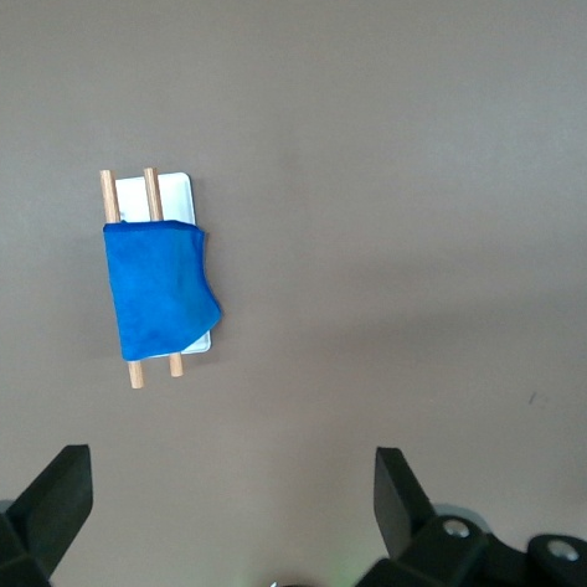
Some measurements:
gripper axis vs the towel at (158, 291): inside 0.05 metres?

no

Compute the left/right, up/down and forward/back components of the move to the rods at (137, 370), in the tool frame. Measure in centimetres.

left: 13.4 centimetres, down: 5.8 centimetres, forward: 37.9 centimetres

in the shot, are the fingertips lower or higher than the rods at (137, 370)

lower

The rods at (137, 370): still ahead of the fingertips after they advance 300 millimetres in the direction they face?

yes

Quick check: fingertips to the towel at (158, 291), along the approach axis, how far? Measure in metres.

0.377 metres

